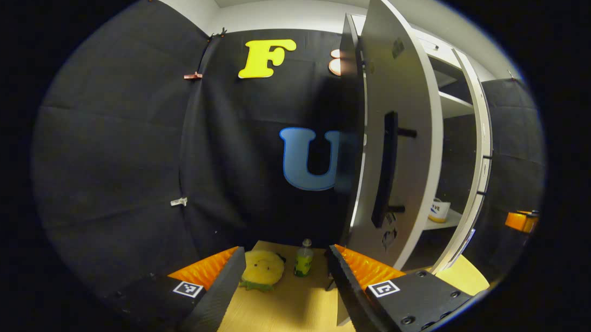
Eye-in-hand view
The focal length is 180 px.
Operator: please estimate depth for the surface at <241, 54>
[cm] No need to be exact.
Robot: 70cm.
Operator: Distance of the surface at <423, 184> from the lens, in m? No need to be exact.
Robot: 0.14m.
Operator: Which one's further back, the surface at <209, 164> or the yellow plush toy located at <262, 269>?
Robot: The surface at <209, 164>.
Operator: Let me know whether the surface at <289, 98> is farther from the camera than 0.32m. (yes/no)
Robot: Yes.
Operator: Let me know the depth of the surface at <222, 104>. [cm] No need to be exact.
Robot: 72cm.
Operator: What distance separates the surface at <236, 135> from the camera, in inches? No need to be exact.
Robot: 29in.
